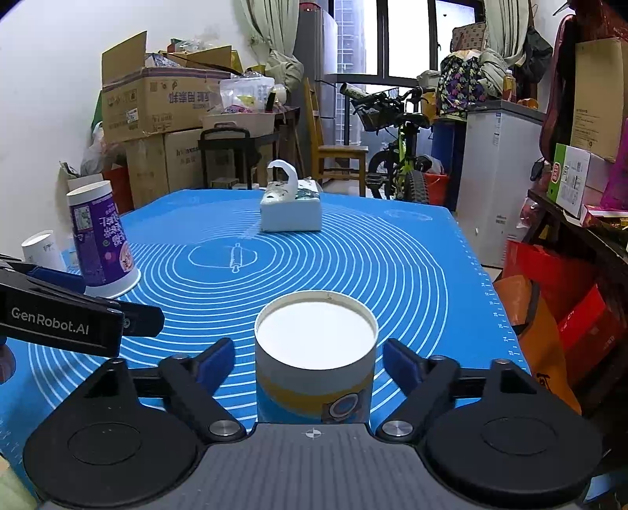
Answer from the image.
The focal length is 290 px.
- distance the spot at pixel (398, 308) to the spot at pixel (283, 203) (centimetres): 23
- estimated depth of the spot at pixel (478, 141) (centimetres): 128
- far object the spot at pixel (433, 414) vs the spot at pixel (283, 203): spot at pixel (283, 203)
- the spot at pixel (120, 316) distance from the spot at pixel (108, 280) (centimetres): 23
